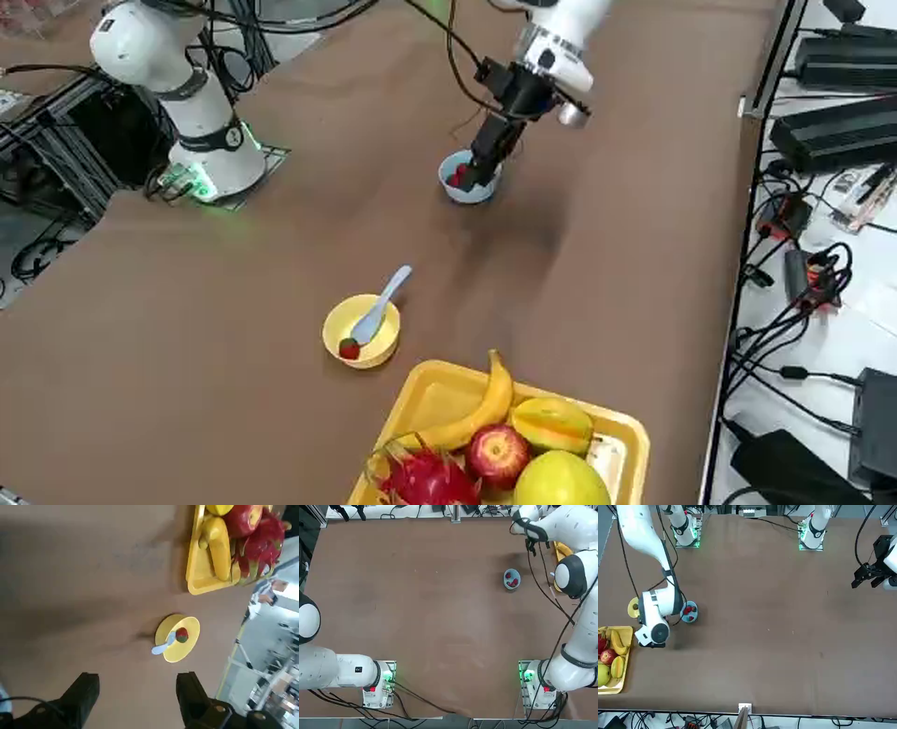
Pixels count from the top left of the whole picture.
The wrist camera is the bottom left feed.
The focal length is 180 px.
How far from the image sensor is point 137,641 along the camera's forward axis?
398 millimetres

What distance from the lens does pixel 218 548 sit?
37.4 centimetres

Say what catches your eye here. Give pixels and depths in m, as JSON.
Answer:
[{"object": "yellow bowl", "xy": [188, 641], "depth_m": 0.458}, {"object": "red strawberry", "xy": [182, 634], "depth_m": 0.443}]

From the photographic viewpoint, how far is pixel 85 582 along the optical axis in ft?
0.902

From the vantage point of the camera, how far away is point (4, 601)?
8.78 inches

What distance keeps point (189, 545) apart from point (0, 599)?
33.1 centimetres

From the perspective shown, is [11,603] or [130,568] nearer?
[11,603]

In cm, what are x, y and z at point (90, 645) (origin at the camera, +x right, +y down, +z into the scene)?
(-10.9, 4.9, 32.9)

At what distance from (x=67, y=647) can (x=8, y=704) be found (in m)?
0.103

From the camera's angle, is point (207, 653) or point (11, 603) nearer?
point (11, 603)

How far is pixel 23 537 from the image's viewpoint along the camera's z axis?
8.23 inches

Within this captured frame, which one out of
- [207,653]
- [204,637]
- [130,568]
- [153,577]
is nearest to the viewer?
[130,568]

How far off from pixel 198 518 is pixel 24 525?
26.3 centimetres

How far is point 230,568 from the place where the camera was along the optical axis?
42.9cm

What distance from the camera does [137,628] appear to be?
38.1 centimetres

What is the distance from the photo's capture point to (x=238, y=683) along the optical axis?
243.8 cm

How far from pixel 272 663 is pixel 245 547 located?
19.157 feet

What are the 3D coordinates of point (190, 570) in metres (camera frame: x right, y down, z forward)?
(0.079, -0.096, 0.363)
